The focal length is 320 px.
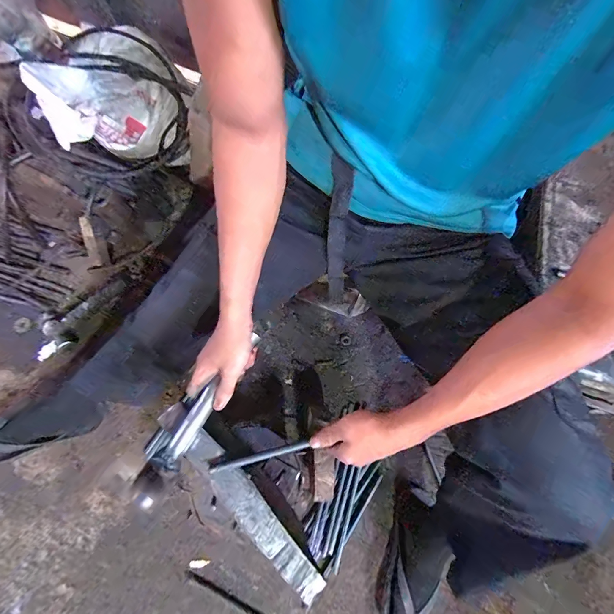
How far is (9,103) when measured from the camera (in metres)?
0.759

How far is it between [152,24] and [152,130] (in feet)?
1.310

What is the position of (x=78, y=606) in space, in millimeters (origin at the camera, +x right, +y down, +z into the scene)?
(-489, 643, 749)

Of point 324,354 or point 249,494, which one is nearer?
point 249,494

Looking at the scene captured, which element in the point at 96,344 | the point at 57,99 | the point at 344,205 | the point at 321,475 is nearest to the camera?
the point at 344,205

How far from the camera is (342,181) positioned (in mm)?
377

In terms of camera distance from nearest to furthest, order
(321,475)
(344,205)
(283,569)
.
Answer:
(344,205)
(283,569)
(321,475)

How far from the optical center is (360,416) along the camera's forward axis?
1.434ft

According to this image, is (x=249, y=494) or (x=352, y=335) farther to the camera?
(x=352, y=335)

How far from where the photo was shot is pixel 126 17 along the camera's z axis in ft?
2.898

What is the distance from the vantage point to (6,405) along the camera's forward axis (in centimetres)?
86.5

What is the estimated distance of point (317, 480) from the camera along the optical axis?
2.055ft

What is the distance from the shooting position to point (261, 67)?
0.274 metres

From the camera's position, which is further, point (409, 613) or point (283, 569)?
point (409, 613)

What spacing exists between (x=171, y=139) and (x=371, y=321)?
74.9 centimetres

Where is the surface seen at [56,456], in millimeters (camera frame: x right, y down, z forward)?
(-594, 353, 812)

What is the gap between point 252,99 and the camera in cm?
29.9

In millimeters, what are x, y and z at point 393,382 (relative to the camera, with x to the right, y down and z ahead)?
(225, 190, 829)

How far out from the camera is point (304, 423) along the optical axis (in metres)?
0.818

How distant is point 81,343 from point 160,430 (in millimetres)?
309

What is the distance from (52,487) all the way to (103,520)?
0.494 ft

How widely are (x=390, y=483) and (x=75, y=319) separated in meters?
0.894

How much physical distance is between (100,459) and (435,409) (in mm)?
806
